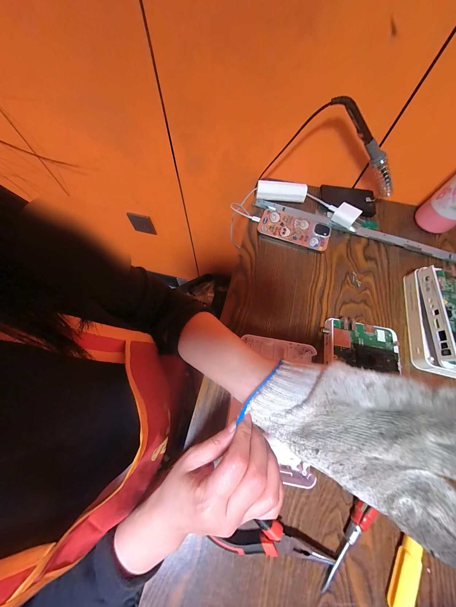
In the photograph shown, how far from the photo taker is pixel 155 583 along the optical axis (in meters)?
0.234

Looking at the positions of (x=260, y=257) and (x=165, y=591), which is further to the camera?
(x=260, y=257)

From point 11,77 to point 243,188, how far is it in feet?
1.760

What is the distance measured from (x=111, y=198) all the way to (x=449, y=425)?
2.953 ft

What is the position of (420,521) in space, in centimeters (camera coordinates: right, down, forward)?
(13.4, 15.2, 14.3)

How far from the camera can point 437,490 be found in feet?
0.467

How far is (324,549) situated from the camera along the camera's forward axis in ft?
0.810

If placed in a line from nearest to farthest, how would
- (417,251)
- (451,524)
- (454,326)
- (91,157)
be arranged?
(451,524) → (454,326) → (417,251) → (91,157)

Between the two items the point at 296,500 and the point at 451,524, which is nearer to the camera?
the point at 451,524

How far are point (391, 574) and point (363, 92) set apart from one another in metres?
0.804

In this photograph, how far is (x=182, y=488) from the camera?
16.9 cm

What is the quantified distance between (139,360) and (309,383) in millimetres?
163

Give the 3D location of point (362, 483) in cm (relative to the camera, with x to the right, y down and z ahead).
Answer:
(10.4, 13.9, 15.9)

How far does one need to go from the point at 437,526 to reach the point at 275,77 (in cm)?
61.8

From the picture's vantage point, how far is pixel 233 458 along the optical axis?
0.522 ft

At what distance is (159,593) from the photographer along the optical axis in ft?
0.762

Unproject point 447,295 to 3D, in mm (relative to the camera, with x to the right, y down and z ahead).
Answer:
(360, -13, 339)

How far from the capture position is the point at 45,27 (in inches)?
11.91

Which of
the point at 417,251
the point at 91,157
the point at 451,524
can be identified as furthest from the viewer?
the point at 91,157

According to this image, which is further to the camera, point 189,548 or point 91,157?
point 91,157

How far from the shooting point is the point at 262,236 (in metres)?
0.428

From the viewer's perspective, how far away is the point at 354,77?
41.2 cm

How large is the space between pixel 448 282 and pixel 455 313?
5.3 centimetres
